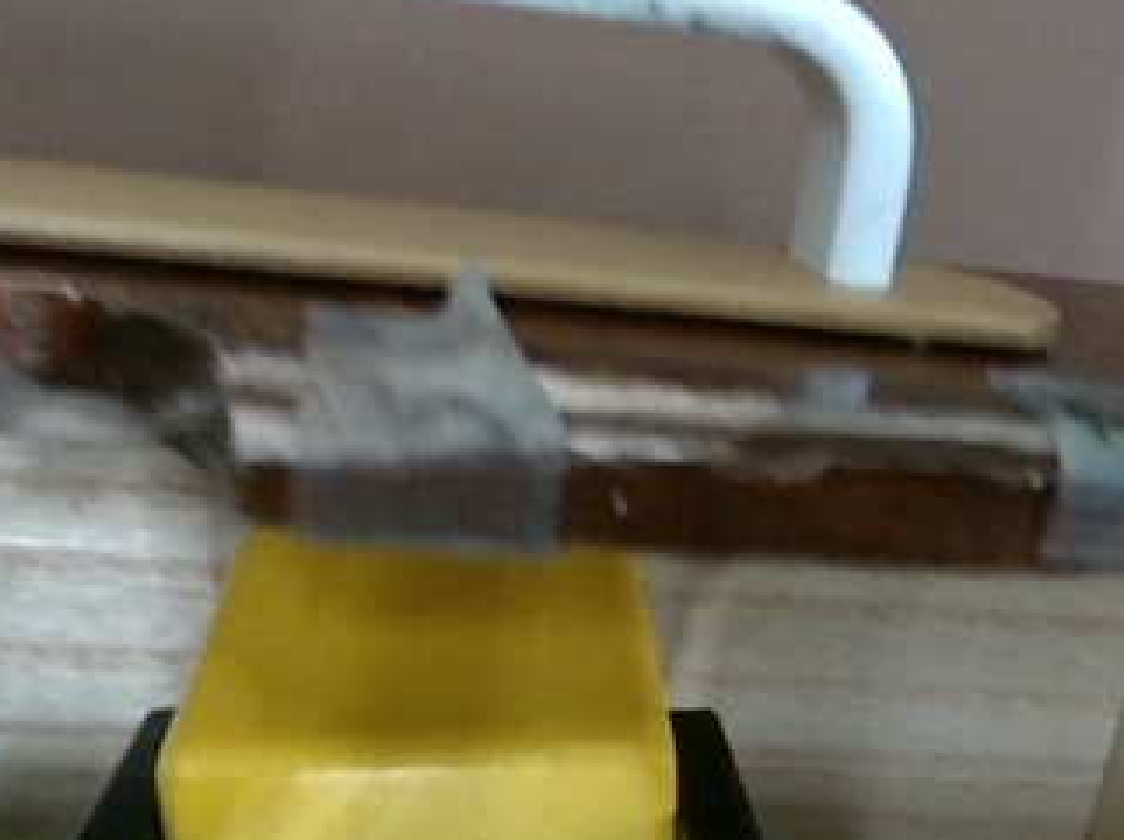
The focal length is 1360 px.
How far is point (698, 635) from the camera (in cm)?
18.4
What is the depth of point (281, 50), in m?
0.269
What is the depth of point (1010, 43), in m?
0.291
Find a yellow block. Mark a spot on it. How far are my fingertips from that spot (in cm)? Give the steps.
Where the fingertips would meet: at (434, 771), depth: about 16.4 cm
Yellow block: at (421, 785), depth: about 11.9 cm
Forward = object depth - fingertip depth = 11.9 - 16.4 = -4.5 cm
Right of the fingertips: about 0.2 cm
Down from the fingertips: about -1.5 cm
Distance = sqrt(forward^2 + right^2 + down^2) = sqrt((-4.5)^2 + 0.2^2 + (-1.5)^2) = 4.7 cm
